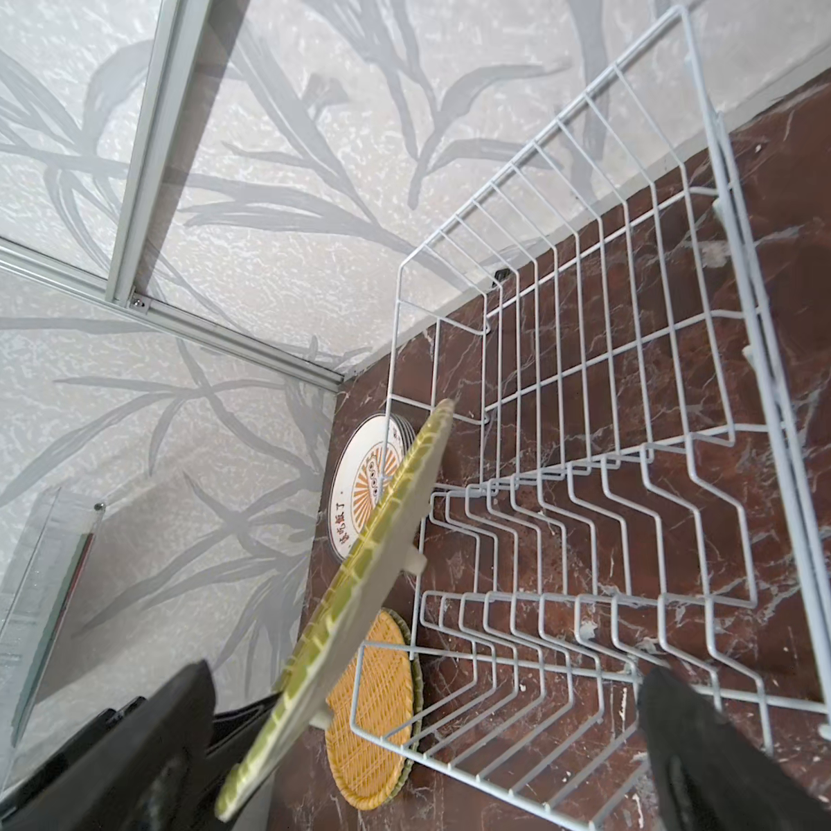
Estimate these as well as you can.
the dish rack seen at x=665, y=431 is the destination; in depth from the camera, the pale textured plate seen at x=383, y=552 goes farther
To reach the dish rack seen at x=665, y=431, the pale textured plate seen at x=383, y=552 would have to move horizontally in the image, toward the right.
